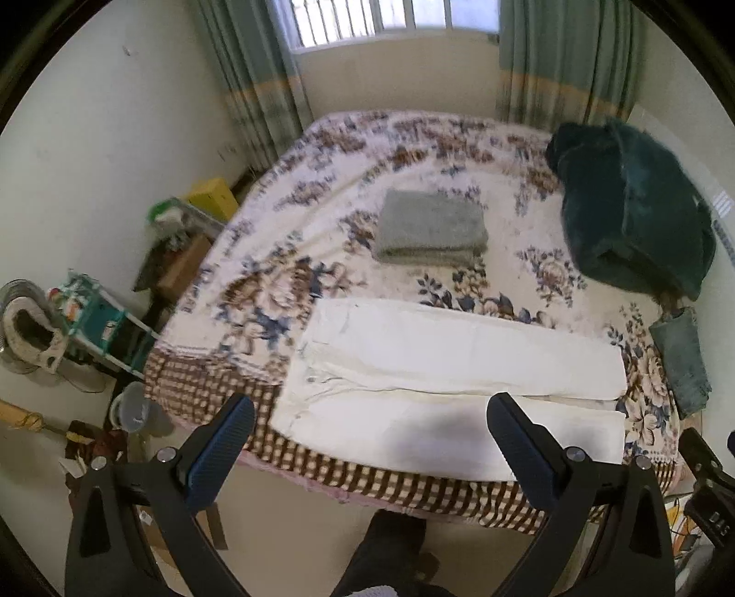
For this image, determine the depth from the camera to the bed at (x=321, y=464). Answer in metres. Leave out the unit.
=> 0.533
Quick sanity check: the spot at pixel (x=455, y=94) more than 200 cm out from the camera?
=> no
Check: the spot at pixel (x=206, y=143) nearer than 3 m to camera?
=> yes
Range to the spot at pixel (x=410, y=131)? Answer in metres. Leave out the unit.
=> 1.199
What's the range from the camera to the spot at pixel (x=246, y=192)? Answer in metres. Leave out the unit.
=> 2.018
